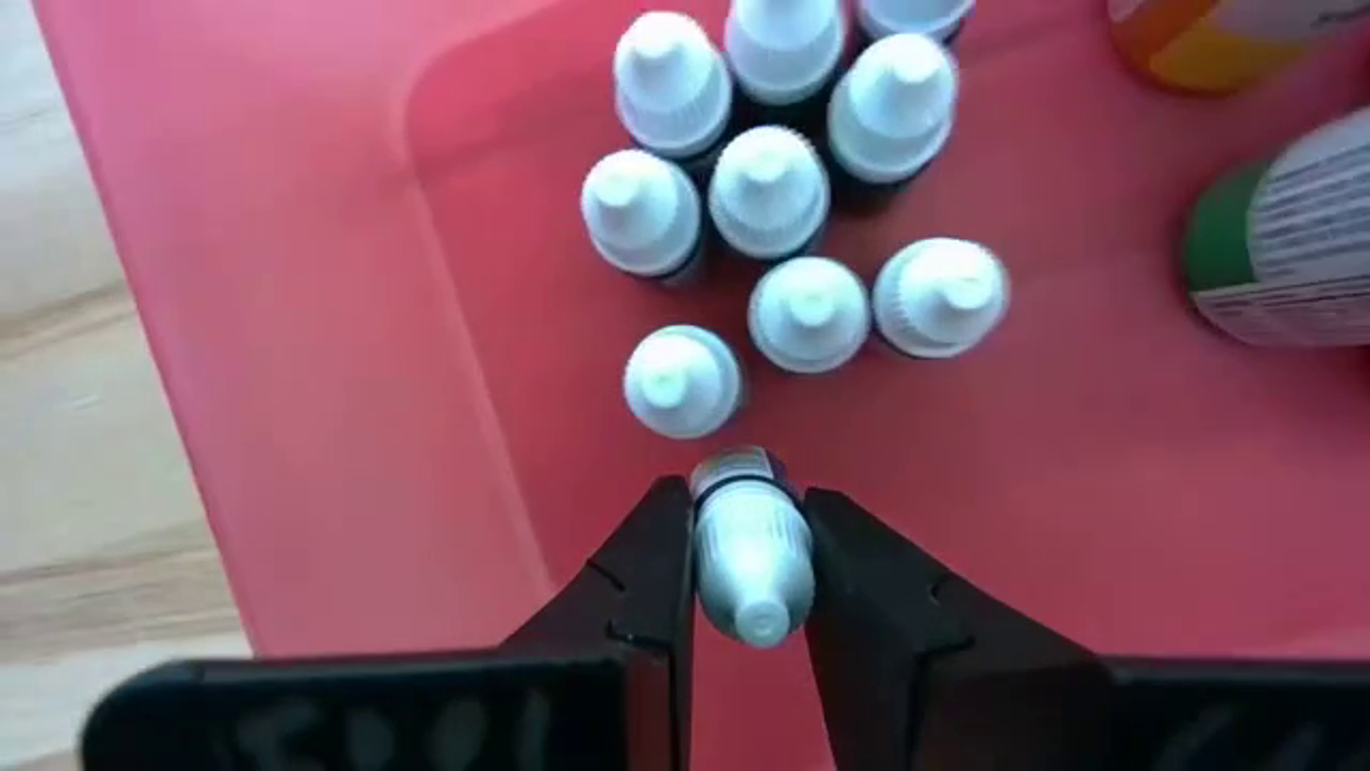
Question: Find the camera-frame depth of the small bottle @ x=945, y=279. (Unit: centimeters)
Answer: about 9.2 centimeters

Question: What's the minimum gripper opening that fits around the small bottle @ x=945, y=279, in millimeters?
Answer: about 18 millimeters

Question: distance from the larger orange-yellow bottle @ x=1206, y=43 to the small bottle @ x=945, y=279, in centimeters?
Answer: about 7.6 centimeters

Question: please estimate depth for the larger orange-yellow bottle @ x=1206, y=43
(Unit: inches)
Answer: about 4.7 inches

